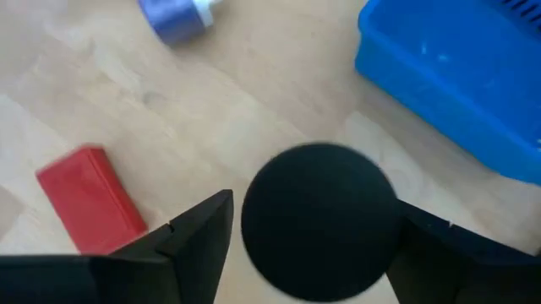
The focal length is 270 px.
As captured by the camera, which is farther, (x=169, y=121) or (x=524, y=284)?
(x=169, y=121)

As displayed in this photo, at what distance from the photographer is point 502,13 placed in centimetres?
18.2

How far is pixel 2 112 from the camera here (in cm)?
17.3

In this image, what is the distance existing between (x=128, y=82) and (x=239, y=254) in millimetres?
131

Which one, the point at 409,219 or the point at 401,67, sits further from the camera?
the point at 401,67

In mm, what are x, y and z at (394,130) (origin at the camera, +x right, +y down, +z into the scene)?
(80, -16, 178)

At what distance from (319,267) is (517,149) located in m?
0.120

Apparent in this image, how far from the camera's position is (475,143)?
0.154 m

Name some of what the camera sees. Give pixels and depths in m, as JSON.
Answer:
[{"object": "red block", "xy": [85, 198], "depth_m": 0.156}, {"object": "purple clip", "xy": [178, 18], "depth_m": 0.150}]

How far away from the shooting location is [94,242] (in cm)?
15.5

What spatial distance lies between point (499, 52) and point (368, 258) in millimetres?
190

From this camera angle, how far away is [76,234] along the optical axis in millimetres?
155

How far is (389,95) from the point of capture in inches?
7.04

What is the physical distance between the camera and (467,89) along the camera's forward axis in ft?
0.589

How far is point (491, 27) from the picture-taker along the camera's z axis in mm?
182

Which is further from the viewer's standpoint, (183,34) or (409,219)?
(183,34)

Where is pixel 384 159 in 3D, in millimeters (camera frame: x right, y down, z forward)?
(73, 3, 177)

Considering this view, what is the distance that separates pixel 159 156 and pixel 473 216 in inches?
8.09
